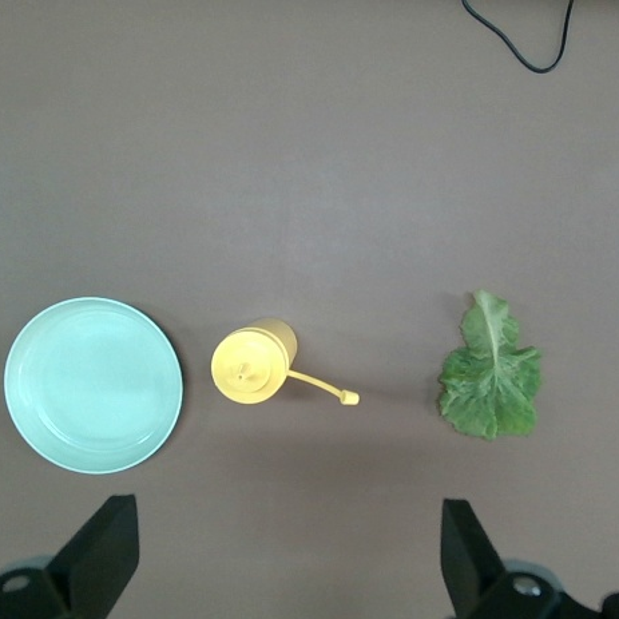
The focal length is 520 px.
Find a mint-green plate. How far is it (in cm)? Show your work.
Location: (92, 370)
Edge pixels: (4, 385), (182, 385)
Span in pixels = 182 − 4 = 178 px
Real span ≈ 19.7 cm
Distance from the camera = focal length × real span ÷ span in pixels = 520 × 19.7 ÷ 178 = 57.6 cm
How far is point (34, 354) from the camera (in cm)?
57.8
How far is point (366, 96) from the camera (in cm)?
57.4
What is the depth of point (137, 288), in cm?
58.9
